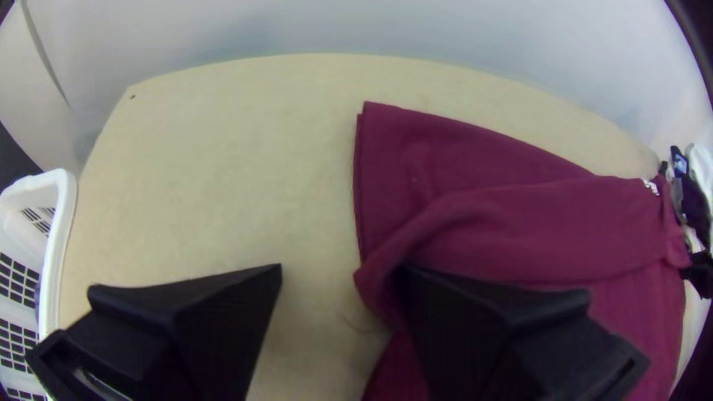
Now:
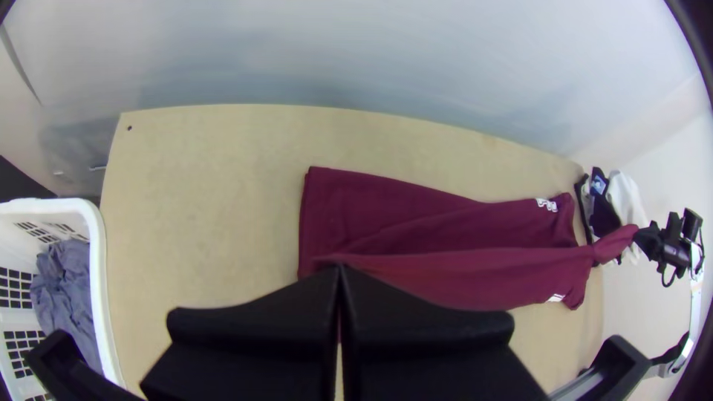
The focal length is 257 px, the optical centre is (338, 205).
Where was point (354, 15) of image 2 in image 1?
out of view
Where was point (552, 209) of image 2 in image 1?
[655, 191]
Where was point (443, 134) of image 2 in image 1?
[533, 95]
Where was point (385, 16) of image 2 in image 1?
out of view
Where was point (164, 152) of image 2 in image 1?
[160, 113]
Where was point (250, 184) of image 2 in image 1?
[266, 136]
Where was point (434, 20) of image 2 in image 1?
out of view
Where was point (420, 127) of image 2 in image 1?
[506, 84]
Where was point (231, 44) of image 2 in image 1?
[260, 17]
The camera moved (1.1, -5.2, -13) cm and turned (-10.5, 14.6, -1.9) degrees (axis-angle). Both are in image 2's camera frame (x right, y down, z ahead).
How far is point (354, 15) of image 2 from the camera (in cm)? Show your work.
In image 1: out of view, so can't triangulate
Depth by eye ≈ 29.2 cm
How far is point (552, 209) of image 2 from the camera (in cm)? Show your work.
In image 1: (655, 191)
Lens distortion: too large to triangulate
Depth by eye ≈ 39.5 cm
